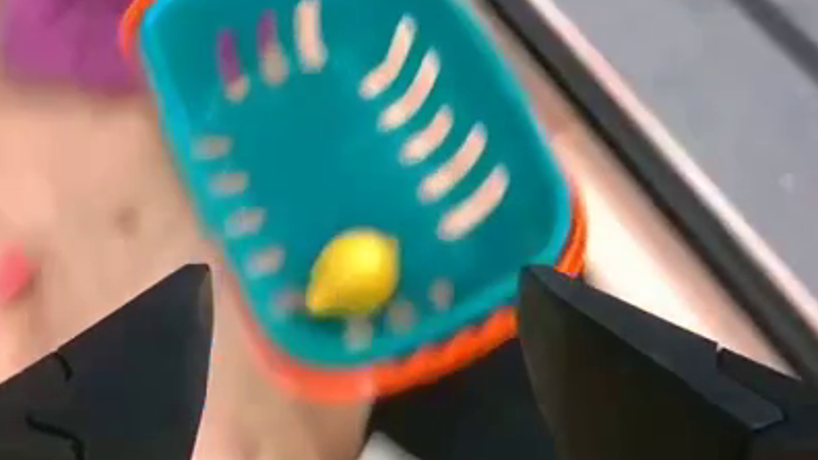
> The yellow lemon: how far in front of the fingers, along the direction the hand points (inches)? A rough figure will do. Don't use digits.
Nine inches
